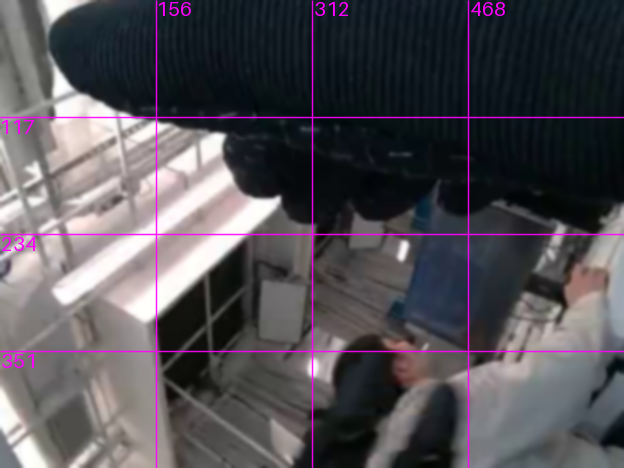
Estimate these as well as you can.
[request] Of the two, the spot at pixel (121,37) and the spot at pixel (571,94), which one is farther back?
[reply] the spot at pixel (121,37)
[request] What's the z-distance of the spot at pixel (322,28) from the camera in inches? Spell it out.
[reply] three inches
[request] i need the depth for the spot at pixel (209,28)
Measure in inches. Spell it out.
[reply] three inches
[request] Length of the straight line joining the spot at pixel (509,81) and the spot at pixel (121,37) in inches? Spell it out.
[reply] two inches
